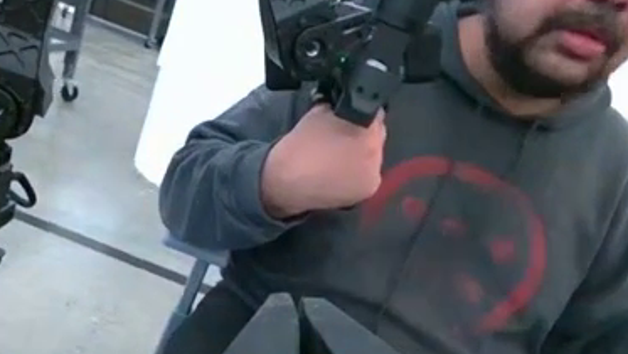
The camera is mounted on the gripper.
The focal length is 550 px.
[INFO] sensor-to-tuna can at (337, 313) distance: no tuna can visible
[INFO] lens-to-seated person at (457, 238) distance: 64 cm
